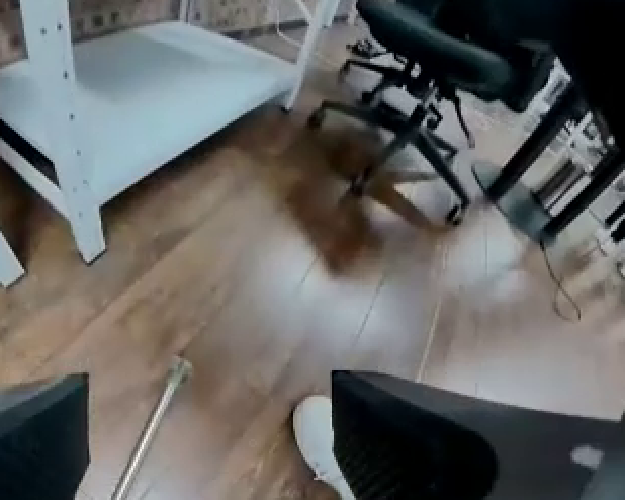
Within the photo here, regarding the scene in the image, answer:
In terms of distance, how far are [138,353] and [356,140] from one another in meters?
1.063

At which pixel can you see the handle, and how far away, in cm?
[142, 444], 32.6 cm

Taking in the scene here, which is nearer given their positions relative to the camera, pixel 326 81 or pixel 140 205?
pixel 140 205

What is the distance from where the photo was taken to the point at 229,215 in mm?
710

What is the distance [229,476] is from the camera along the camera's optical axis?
16.04 inches

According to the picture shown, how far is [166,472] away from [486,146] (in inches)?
85.47

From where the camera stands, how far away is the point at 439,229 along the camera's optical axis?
3.384 ft

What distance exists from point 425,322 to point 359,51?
2.210 metres

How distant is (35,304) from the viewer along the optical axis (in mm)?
400

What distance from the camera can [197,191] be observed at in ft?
2.347

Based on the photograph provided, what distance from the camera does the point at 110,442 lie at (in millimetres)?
354

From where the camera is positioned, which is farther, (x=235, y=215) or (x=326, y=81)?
(x=326, y=81)

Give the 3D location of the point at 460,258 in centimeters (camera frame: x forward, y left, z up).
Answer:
(98.3, -46.7, -2.8)

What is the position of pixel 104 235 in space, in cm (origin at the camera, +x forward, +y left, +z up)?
(53.8, 42.9, 2.6)

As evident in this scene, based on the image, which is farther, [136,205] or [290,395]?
[136,205]

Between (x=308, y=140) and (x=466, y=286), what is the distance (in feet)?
2.247

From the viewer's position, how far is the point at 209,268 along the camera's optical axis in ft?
1.982

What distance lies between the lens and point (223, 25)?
1.327 meters
